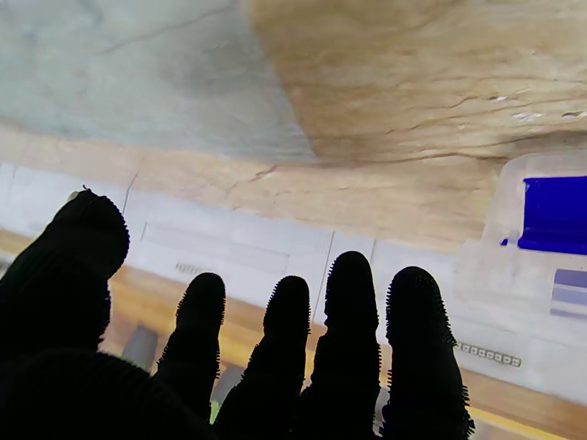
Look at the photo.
Which one is closer to the lens, the surface at <42, 95> or the surface at <193, 23>, in this image?
the surface at <193, 23>

Check whether the distance from the camera to the surface at <450, 192> exceeds 10 centimeters.
yes

Which is closer to where the photo was taken from, the surface at <522, 77> or the surface at <507, 326>?
the surface at <522, 77>

What distance separates the surface at <424, 90> from the camera?
14.0 centimeters

